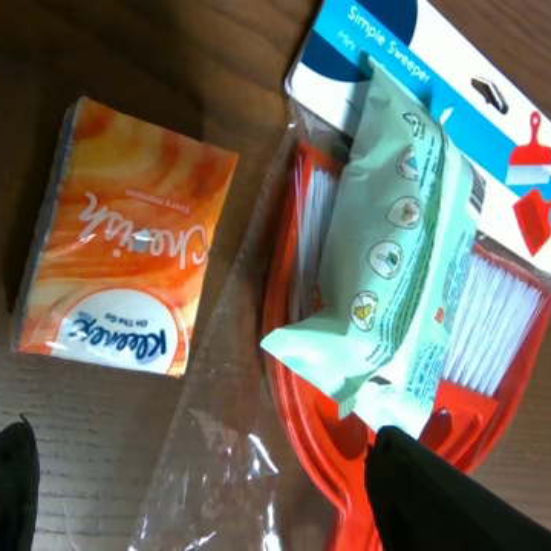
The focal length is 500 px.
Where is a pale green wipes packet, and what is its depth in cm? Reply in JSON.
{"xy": [368, 349], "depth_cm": 16.3}
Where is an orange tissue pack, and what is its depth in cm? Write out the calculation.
Pixel: (140, 181)
Edges: (94, 362), (153, 126)
Apparent size = √((153 - 94)² + (362 - 126)²) = 243 px
Real size ≈ 7.1 cm
Distance = focal length · real size / apparent size = 500 · 7.1 / 243 = 14.6 cm
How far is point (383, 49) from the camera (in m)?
0.20
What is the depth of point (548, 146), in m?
0.25
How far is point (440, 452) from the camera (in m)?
0.23
